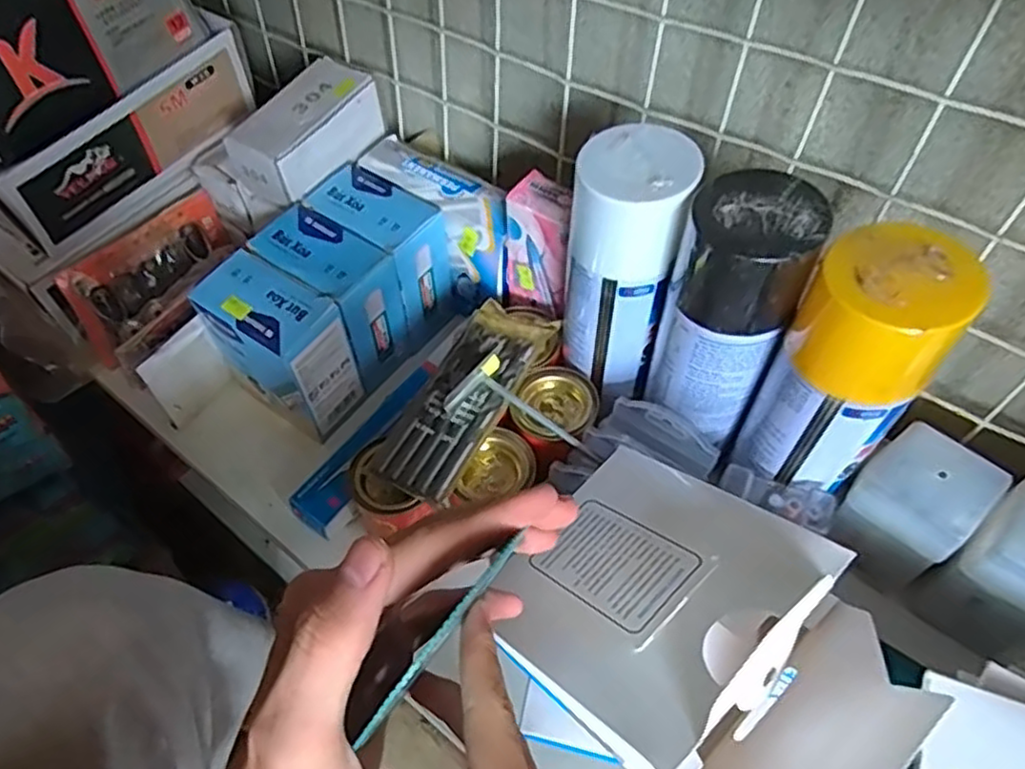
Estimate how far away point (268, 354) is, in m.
0.473
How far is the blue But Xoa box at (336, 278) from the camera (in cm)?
52.4
